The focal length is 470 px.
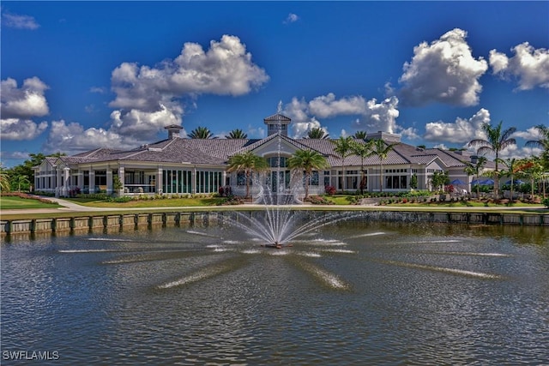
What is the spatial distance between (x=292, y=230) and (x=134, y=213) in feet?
49.1

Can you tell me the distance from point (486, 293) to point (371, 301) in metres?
4.65

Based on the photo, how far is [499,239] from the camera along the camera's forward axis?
3228 centimetres

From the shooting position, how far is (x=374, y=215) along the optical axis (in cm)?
4731

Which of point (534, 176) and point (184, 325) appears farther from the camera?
point (534, 176)

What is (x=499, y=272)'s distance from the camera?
69.4ft

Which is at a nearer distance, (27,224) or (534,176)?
(27,224)

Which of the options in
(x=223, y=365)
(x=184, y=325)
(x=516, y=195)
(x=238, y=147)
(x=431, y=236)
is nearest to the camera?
(x=223, y=365)

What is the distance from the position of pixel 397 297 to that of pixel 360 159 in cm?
5761

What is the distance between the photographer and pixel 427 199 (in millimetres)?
58500

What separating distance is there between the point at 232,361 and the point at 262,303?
481 centimetres

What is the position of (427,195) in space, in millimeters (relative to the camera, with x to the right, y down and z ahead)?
(19636, 1650, 60188)

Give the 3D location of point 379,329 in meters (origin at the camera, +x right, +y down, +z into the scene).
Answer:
(3.01, 4.20, 13.45)

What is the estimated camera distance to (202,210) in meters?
49.6

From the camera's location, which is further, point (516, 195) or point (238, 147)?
point (238, 147)

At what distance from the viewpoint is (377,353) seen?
464 inches

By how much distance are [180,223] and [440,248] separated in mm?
24270

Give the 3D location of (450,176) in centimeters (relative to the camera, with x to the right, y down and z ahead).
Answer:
(2751, -107, 7325)

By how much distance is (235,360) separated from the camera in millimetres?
11367

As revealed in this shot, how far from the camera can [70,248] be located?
27.9 metres

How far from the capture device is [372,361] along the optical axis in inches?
447

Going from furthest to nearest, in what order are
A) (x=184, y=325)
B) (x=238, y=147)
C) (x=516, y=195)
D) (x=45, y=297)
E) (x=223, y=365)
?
(x=238, y=147) → (x=516, y=195) → (x=45, y=297) → (x=184, y=325) → (x=223, y=365)

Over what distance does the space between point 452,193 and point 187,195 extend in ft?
119
